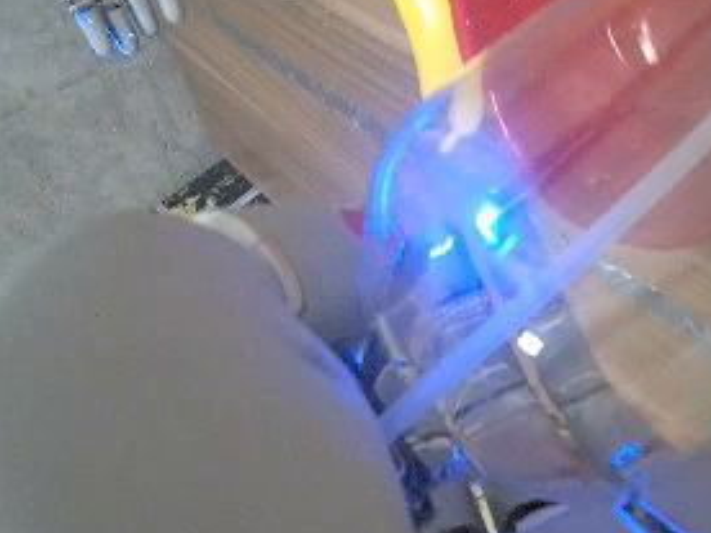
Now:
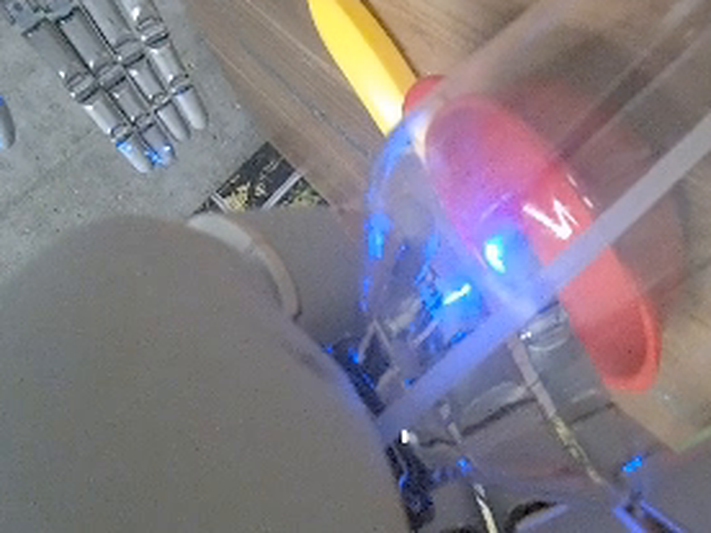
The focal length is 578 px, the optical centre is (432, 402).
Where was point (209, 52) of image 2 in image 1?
[171, 53]
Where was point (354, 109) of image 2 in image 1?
[340, 47]
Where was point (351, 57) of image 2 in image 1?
out of view
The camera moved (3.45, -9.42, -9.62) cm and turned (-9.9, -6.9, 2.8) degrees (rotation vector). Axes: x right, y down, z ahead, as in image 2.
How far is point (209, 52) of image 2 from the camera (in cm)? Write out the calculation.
Same point in image 1: (171, 53)
Lens distortion: small, but non-square pixels can throw off triangulation
Depth by eye: about 87.0 cm
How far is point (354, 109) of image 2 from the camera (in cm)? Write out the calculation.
Same point in image 1: (340, 47)
Lens distortion: small, but non-square pixels can throw off triangulation
Depth by eye: about 51.0 cm
